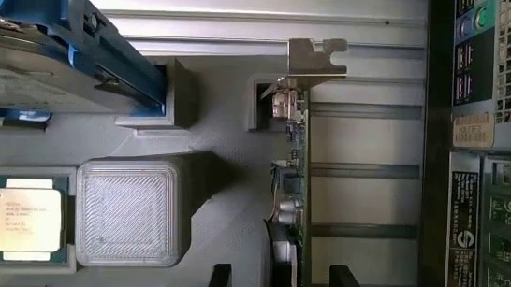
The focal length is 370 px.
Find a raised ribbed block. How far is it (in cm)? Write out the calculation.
Pixel: (128, 212)
Edges: (143, 156), (143, 265)
Apparent size = 265 - 156 = 109 px
Real size ~ 2.9 cm
Distance = focal length * real size / apparent size = 370 * 2.9 / 109 = 9.8 cm
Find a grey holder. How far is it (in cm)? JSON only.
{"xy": [224, 146], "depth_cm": 23.7}
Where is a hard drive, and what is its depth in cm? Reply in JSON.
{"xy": [31, 71], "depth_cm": 12.3}
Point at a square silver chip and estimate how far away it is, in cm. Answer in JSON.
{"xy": [27, 220], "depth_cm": 21.9}
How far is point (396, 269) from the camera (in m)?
0.240
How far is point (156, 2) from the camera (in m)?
0.248
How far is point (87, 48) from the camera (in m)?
0.110
